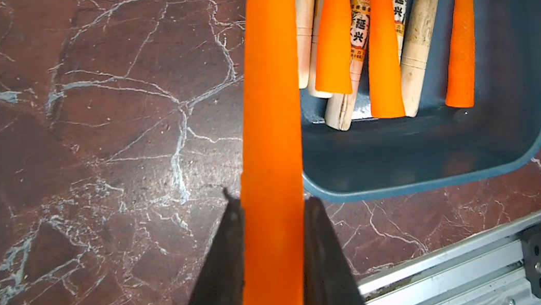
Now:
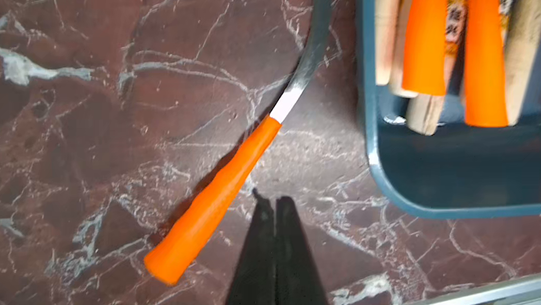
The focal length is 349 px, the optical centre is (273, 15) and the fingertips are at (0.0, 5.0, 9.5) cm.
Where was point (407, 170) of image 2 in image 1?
[326, 163]
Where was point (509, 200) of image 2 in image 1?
[416, 179]
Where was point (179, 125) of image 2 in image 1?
[111, 141]
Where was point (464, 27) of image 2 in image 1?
[368, 34]
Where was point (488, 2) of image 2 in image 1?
[386, 12]
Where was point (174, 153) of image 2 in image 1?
[107, 169]
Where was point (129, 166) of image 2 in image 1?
[60, 186]
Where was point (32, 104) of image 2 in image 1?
out of view
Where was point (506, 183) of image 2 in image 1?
[413, 164]
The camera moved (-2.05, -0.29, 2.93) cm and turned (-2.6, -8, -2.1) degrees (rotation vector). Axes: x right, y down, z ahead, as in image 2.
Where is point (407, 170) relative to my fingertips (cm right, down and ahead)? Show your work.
In image 1: (326, 163)
Lens distortion: small
Without the rotation = (326, 163) rotated by (2.6, 8, 2.1) degrees = (370, 152)
Shift in x = 370 - 407 = -37 px
Pixels from centre = 370 - 273 = 97 px
Depth = (focal length * move right - pixels from centre * move ahead) / shift = (349 * (-2.05) - 97 * 2.93) / (-37) = (-715.45 - 284.21) / (-37) = -999.66 / (-37) = 27.0 cm
Right of the camera: about 10.4 cm
Down from the camera: about 11.3 cm
Offset = (right, down, depth) - fingertips = (10.4, 11.3, 27.0) - (0.0, 5.0, 9.5) = (10.4, 6.3, 17.5) cm
Would the fingertips close on that exact spot? no
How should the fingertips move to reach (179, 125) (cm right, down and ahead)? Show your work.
In image 1: (111, 141)
Lens distortion: small
Without the rotation = (111, 141) rotated by (2.6, 8, 2.1) degrees = (165, 113)
Shift in x = 165 - 179 = -14 px
Pixels from centre = 165 - 273 = -108 px
Depth = (focal length * move right - pixels from centre * move ahead) / shift = (349 * (-2.05) - (-108) * 2.93) / (-14) = (-715.45 - (-316.44)) / (-14) = -399.01 / (-14) = 28.5 cm
Right of the camera: about -7.7 cm
Down from the camera: about 8.4 cm
Offset = (right, down, depth) - fingertips = (-7.7, 8.4, 28.5) - (0.0, 5.0, 9.5) = (-7.7, 3.4, 19.0) cm
Would the fingertips close on that exact spot? no
